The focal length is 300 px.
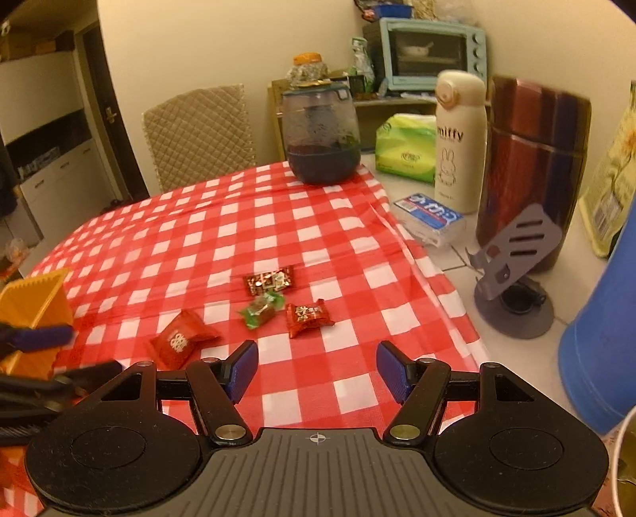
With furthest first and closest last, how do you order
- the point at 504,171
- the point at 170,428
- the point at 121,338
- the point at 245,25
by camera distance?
the point at 245,25
the point at 121,338
the point at 504,171
the point at 170,428

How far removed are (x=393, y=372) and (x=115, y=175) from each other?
3.449 m

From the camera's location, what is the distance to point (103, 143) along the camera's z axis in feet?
7.446

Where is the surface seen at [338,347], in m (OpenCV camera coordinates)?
(0.017, 0.059, 0.236)

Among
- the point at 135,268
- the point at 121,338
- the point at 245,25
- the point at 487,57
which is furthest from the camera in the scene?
the point at 245,25

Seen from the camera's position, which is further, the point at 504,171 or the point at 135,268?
the point at 135,268

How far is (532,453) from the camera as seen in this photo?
41mm

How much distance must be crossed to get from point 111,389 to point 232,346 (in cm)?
18.8

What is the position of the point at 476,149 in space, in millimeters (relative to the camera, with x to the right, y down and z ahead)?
(193, -152, 303)

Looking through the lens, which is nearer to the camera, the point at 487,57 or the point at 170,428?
the point at 170,428

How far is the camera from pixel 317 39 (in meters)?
0.990

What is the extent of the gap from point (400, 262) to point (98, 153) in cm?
334.5

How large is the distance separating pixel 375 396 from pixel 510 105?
0.919ft

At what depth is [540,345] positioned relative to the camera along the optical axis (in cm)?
19.9

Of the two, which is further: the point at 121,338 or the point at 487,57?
the point at 487,57

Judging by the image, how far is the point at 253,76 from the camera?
106.3cm

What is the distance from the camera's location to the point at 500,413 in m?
0.057

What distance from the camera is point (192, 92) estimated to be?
906mm

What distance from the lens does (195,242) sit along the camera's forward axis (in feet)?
1.292

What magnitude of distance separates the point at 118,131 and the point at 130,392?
3429mm

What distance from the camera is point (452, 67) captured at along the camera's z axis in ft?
2.837

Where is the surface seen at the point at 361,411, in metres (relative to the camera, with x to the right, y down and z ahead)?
(0.030, 0.096, 0.191)

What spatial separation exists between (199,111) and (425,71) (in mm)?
879
